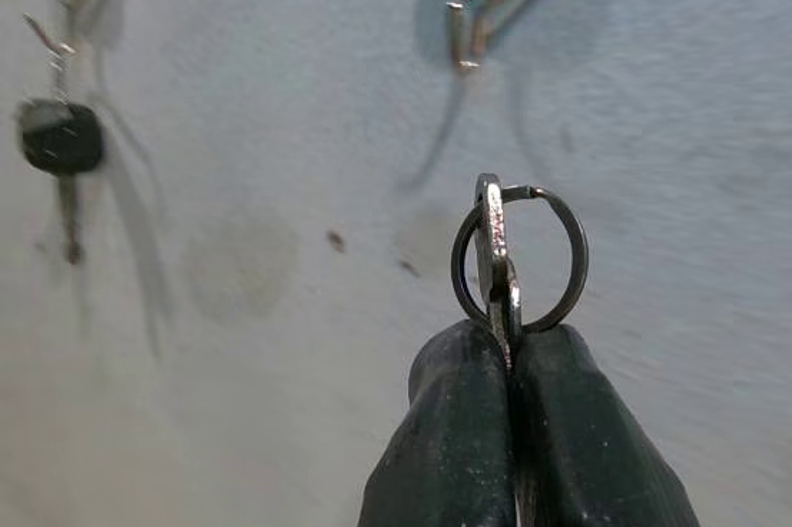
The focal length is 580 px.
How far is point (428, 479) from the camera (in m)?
0.061
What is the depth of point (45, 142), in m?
0.275
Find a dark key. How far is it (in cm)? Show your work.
Pixel: (62, 133)
Endpoints: (61, 102), (61, 175)
Size in the image = 175 - 102 = 73 px
Real size ≈ 3.5 cm
Distance = focal length × real size / size in the image = 580 × 3.5 / 73 = 27.8 cm
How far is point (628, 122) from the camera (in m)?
0.160
